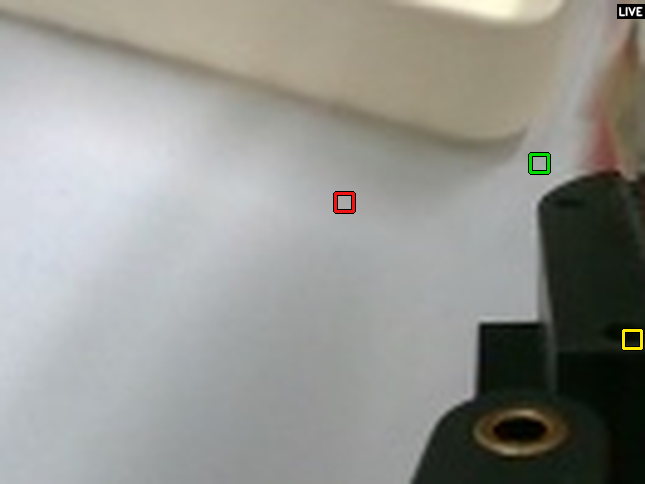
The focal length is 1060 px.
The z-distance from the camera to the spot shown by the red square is 32.0 cm.
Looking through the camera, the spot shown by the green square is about 33.9 cm away.
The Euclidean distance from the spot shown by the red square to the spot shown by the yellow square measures 23.7 cm.
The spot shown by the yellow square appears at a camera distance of 8.4 cm.
